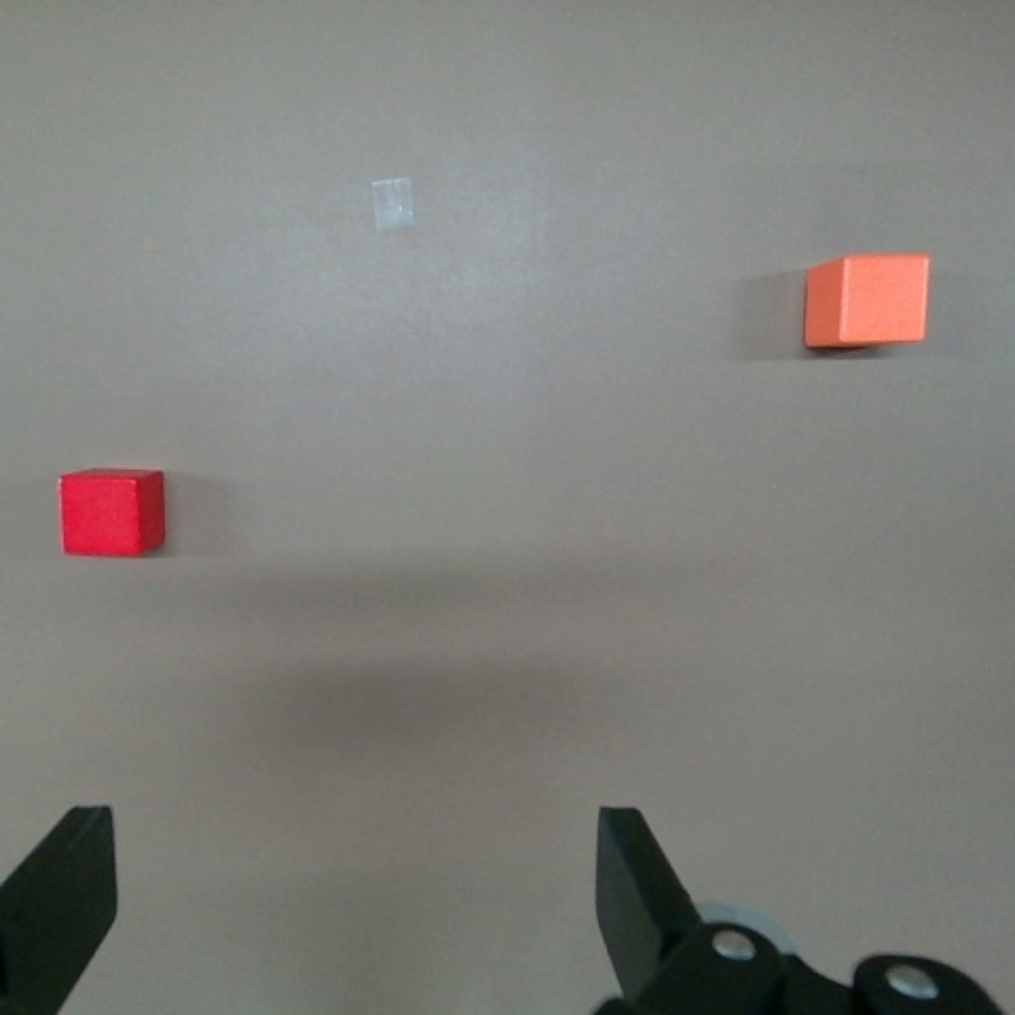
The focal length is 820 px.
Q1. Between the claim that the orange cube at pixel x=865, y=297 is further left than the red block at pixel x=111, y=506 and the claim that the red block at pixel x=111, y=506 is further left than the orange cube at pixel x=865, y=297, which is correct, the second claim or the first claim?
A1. the second claim

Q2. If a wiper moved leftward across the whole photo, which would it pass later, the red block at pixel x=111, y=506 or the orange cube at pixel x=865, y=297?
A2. the red block

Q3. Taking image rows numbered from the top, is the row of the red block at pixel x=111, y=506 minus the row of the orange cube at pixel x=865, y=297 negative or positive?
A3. positive

